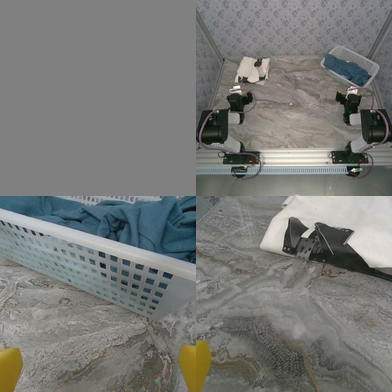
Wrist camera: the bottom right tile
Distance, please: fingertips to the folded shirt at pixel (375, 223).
~17.8cm
